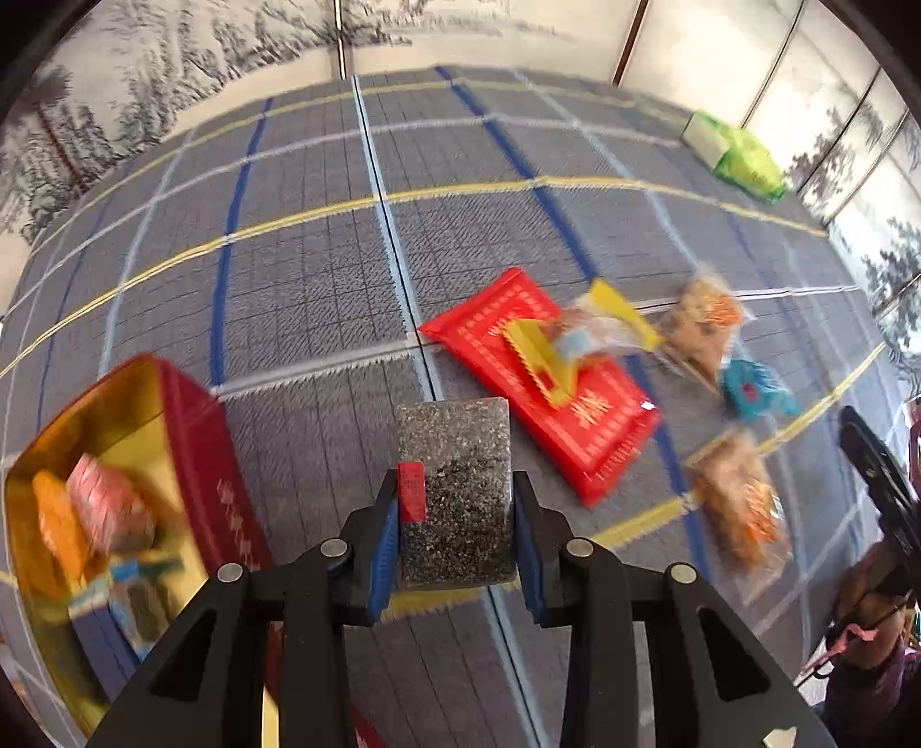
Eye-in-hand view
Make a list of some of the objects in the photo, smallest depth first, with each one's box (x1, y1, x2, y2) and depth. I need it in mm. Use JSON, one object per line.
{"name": "clear wrapped snack", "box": [397, 398, 516, 589], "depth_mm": 101}
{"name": "yellow wrapped candy", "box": [502, 278, 663, 409], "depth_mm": 135}
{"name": "red snack packet", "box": [420, 268, 659, 507], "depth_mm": 140}

